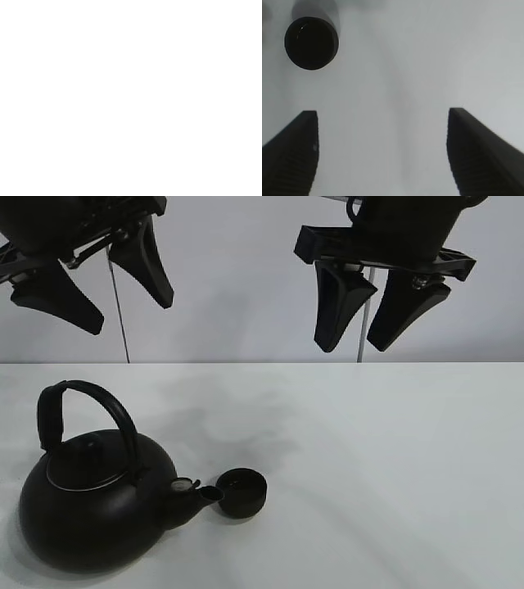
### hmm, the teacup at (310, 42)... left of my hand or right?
left

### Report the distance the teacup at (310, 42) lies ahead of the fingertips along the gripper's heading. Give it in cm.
about 21.5 centimetres

